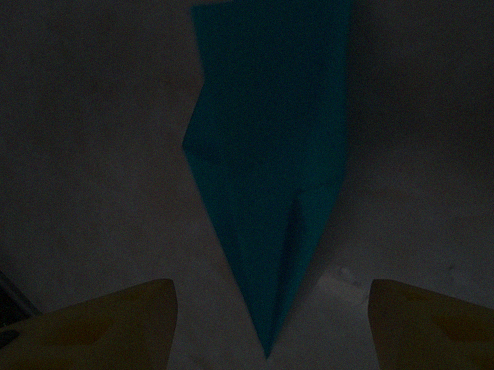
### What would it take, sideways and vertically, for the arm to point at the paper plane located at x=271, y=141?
Left by 0.000 m / up by 0.018 m

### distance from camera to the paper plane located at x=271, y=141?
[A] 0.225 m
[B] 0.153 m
B

